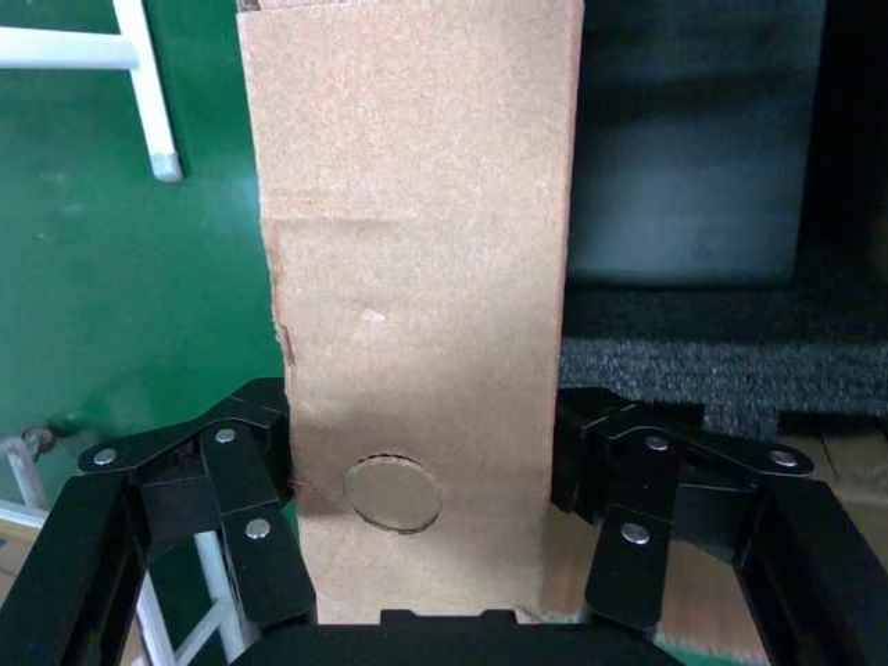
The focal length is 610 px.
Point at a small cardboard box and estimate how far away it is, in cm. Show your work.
Position in the image: (416, 250)
Edge pixels: (271, 312), (560, 311)
Span in the image = √((560 - 271)² + (312 - 311)²) = 289 px
Real span ≈ 5.7 cm
Distance = focal length × real span / span in the image = 610 × 5.7 / 289 = 12.0 cm
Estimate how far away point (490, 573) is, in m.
0.13
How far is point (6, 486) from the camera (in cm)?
174.3
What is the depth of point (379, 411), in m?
0.13
